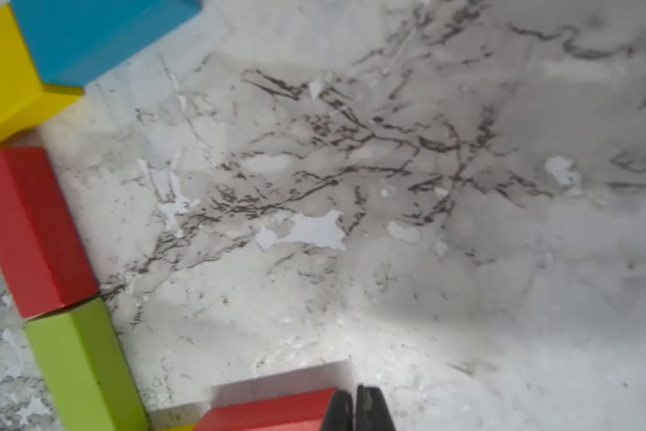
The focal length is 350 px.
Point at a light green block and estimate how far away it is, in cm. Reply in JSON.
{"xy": [73, 339], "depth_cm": 14.0}
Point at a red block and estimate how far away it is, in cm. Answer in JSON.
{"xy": [11, 182], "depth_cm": 13.2}
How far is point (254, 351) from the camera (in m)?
0.14
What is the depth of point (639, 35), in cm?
8.6
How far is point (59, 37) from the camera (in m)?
0.11
